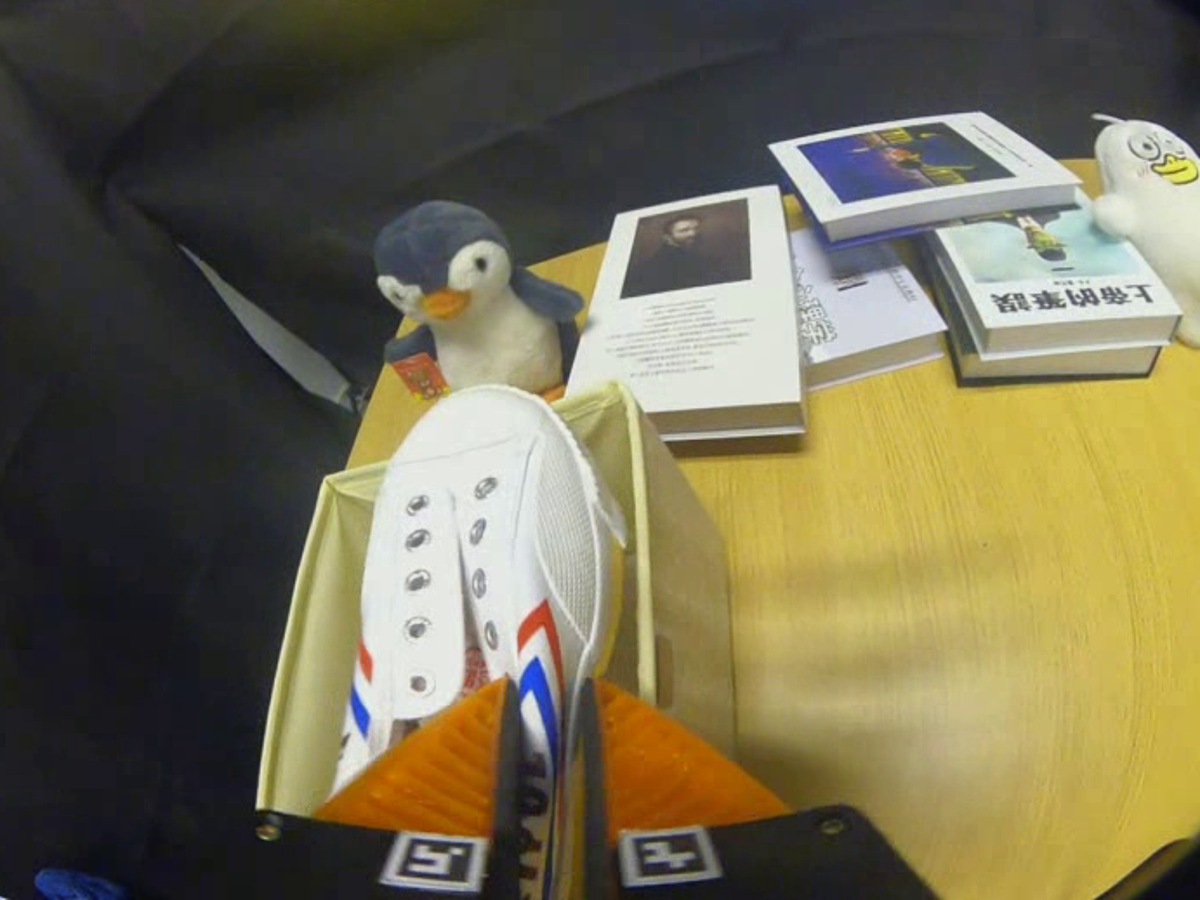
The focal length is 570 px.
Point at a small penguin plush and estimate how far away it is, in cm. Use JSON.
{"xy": [499, 334], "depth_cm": 44.3}
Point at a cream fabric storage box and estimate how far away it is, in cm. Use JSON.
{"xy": [667, 655], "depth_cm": 19.5}
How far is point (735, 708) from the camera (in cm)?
29.8
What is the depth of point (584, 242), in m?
0.729
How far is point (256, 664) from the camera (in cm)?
80.2
